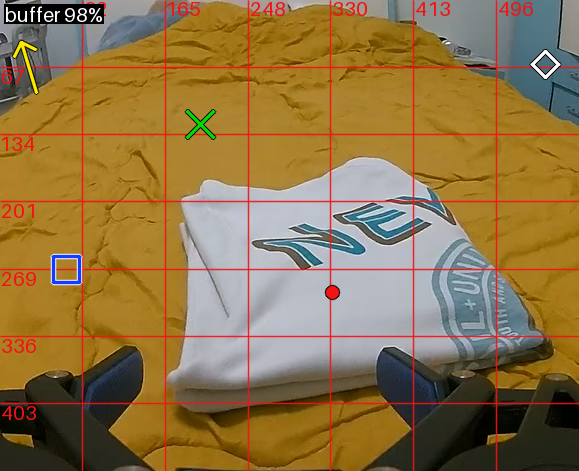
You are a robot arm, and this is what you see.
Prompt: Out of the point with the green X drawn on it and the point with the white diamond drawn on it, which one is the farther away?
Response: The point with the white diamond drawn on it

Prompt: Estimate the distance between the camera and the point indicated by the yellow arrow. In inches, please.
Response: 61.1 inches

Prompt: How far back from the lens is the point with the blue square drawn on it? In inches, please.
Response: 14.7 inches

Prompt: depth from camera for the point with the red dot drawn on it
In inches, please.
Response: 11.6 inches

